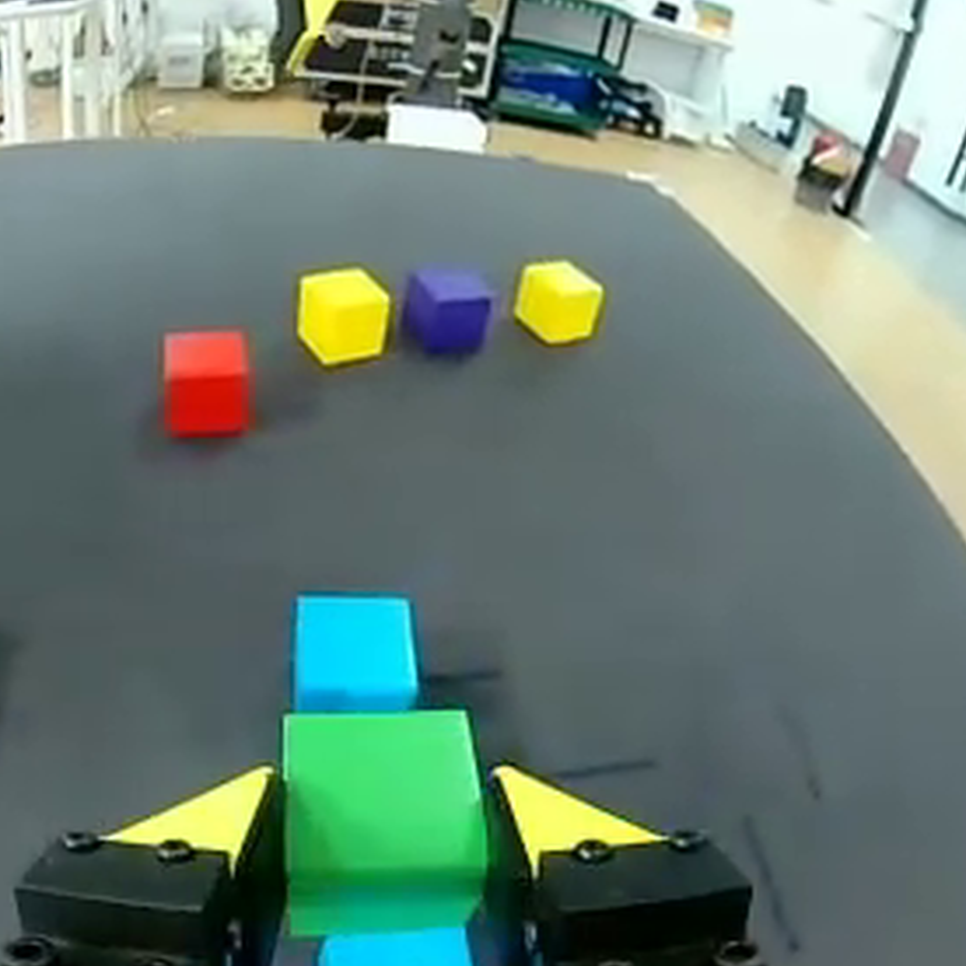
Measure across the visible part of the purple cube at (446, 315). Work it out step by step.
Real size ≈ 4.2 cm
Edges: (442, 356), (452, 269)
Apparent size = √((452 - 442)² + (356 - 269)²) = 88 px
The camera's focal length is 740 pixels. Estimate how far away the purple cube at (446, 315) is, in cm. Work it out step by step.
Distance from the camera = focal length × real size / apparent size = 740 × 4.2 / 88 = 35.3 cm
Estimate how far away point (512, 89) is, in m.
3.574
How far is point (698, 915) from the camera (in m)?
0.064
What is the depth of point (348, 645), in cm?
18.8
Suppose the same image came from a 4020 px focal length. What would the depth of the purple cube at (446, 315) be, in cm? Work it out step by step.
Distance from the camera = focal length × real size / apparent size = 4020 × 4.2 / 88 = 191.9 cm
